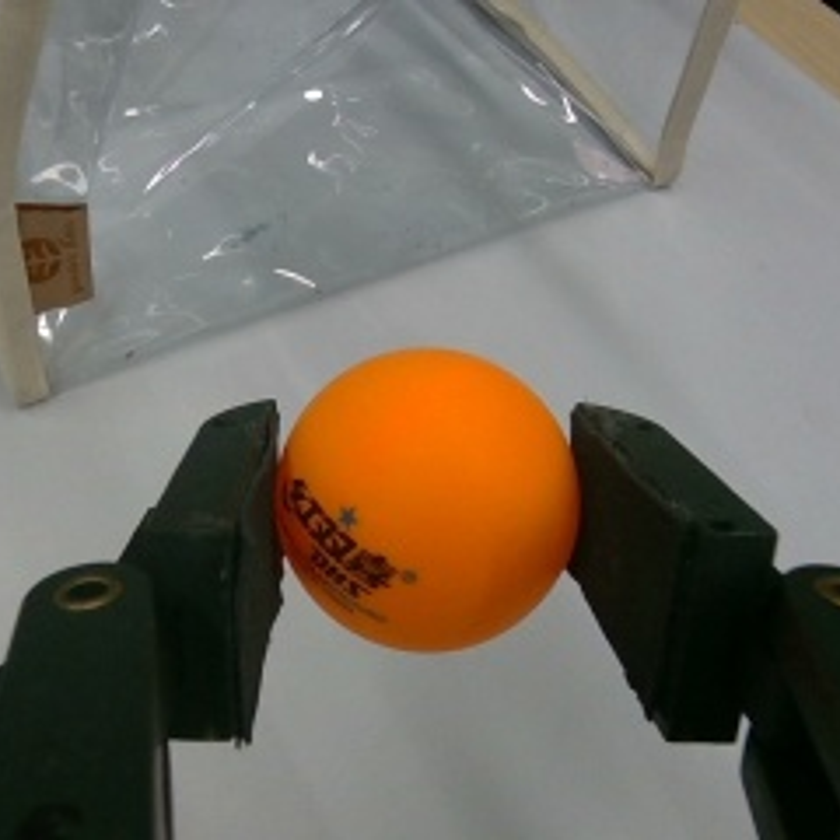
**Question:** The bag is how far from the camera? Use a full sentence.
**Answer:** The bag has a depth from the camera of 27.8 cm.

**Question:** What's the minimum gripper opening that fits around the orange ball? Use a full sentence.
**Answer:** The physical width of the orange ball comes out to 3.2 cm.

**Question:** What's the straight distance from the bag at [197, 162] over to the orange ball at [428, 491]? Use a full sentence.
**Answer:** In the real scene, the bag at [197, 162] and the orange ball at [428, 491] are separated by 23.8 cm, point to point.

